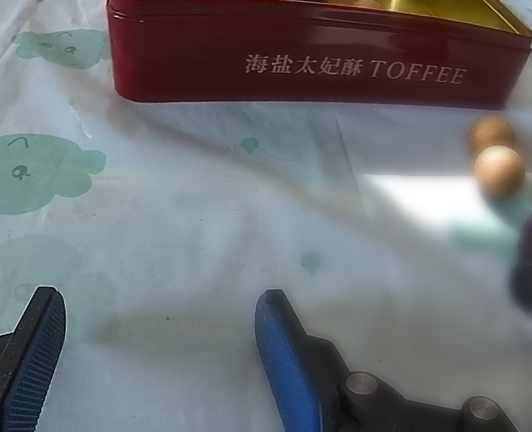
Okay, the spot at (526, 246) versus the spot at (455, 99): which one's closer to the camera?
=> spot at (526, 246)
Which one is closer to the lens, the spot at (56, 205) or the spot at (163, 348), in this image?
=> spot at (163, 348)
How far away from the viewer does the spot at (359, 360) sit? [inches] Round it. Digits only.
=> 5
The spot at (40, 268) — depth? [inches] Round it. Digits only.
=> 5
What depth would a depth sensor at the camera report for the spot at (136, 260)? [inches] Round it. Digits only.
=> 6
